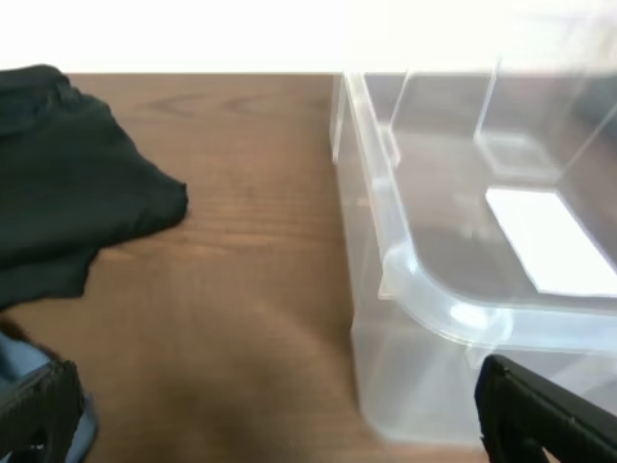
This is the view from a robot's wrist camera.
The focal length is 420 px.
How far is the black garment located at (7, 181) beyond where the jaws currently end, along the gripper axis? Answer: 20.8 centimeters more.
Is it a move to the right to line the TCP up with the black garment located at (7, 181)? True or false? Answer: false
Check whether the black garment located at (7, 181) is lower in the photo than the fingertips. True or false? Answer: False.
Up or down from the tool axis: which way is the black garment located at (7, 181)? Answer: Go down.
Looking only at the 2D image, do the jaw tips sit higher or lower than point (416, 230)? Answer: The jaw tips are lower in the 2D image.
